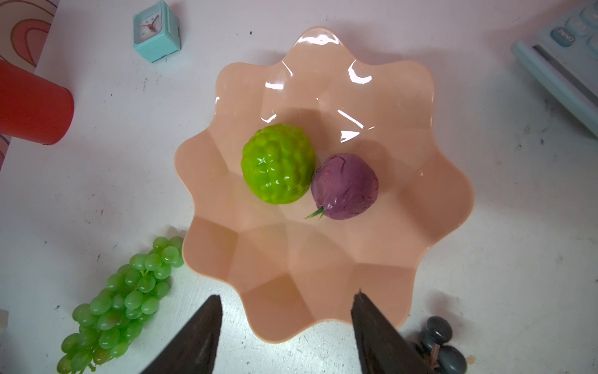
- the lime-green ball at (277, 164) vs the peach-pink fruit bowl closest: The lime-green ball
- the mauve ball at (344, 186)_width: 2.1 in
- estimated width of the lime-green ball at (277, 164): 2.8 in
